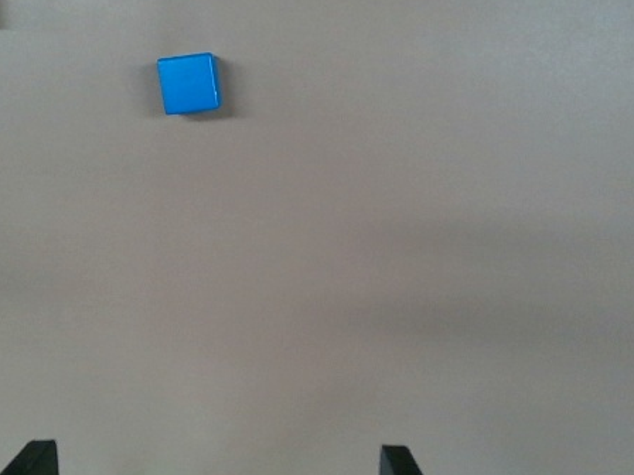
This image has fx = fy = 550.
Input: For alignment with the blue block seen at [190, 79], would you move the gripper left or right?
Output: left
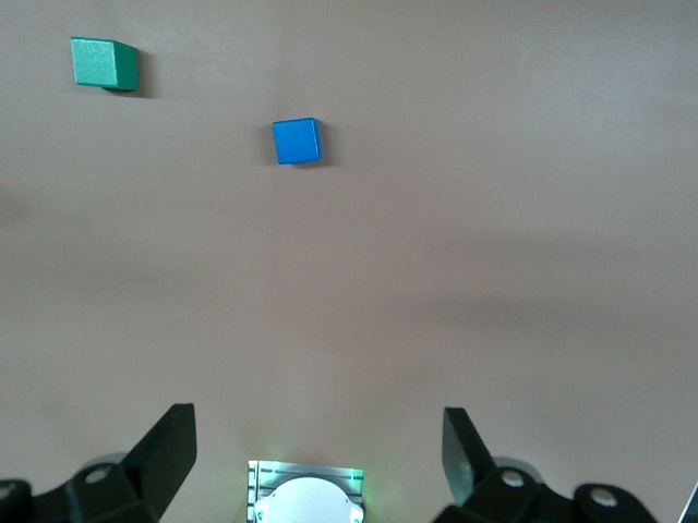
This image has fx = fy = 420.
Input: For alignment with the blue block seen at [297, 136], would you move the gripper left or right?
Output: left
